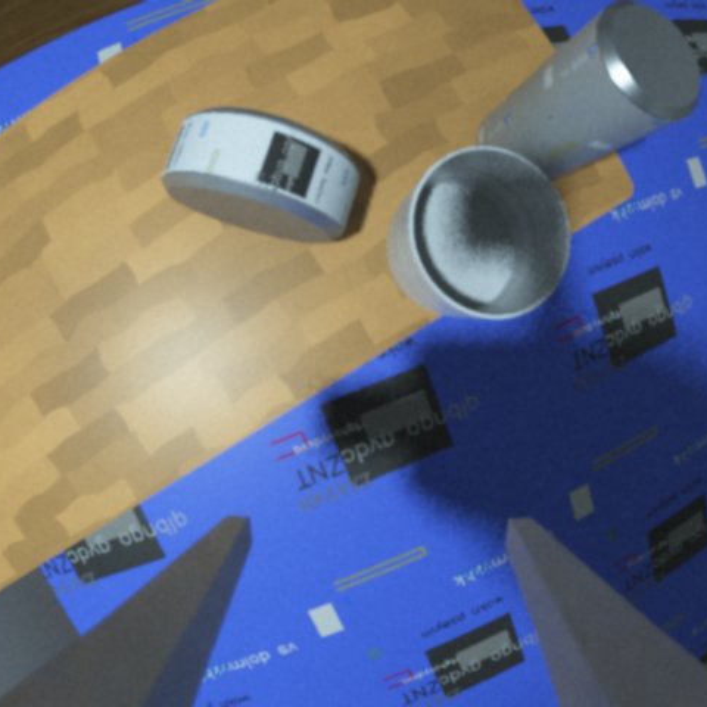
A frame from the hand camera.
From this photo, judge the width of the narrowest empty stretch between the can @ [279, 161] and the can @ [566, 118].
about 8 centimeters

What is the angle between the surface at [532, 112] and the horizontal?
about 90°

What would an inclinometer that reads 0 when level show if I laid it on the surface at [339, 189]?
about 56°

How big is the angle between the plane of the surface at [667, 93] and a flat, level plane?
about 0°

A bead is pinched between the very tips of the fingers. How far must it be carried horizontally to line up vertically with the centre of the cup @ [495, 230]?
about 12 centimeters

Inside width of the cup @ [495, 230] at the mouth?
about 8 centimeters

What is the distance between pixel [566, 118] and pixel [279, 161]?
about 12 centimeters

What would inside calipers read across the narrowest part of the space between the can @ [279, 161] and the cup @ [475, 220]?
about 2 centimeters

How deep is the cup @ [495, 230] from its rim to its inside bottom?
about 6 centimeters

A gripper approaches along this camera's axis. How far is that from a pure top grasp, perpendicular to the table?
about 9°

